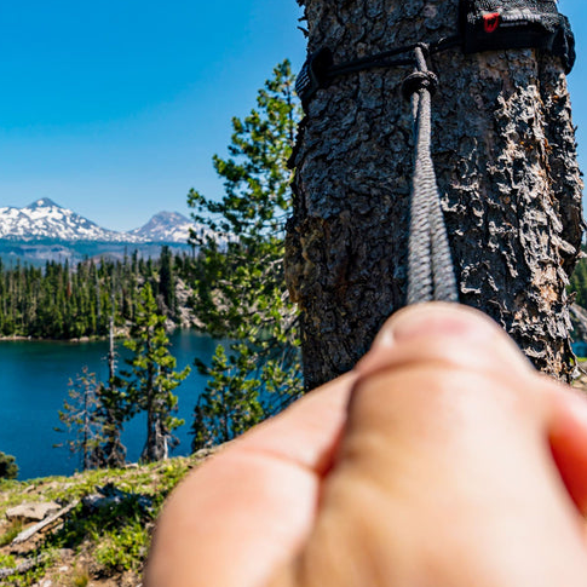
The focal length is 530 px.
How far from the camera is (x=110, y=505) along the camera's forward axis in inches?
249

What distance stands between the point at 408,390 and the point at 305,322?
1664mm

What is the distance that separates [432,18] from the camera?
1.72 metres

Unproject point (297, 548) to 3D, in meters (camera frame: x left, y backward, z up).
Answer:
(0.00, -0.43, -0.19)

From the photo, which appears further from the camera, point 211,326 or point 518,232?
point 211,326

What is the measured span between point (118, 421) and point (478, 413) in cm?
2712

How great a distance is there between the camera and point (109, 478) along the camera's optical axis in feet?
32.0

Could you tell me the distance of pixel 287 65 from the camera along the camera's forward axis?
1567cm

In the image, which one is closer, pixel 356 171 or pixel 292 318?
pixel 356 171

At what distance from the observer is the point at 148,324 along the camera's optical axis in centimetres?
2410

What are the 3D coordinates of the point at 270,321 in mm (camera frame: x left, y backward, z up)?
(736, -17075, -815)

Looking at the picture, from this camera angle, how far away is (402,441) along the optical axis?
17.0 inches

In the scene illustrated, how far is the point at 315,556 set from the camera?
39cm

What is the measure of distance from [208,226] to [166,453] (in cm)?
1088

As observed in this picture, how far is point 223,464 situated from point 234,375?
20329 millimetres

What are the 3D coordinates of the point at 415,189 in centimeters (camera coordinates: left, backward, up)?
(-27, -115, 23)

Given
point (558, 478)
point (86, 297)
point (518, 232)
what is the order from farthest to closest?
point (86, 297)
point (518, 232)
point (558, 478)

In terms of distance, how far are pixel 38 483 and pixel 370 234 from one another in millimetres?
13294

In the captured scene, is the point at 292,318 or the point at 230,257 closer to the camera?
the point at 292,318

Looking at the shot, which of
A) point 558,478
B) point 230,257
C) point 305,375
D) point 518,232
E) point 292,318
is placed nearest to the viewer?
point 558,478

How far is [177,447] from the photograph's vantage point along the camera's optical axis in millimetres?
33084

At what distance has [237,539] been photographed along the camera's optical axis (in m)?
0.43

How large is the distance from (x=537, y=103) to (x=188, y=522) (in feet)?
6.07
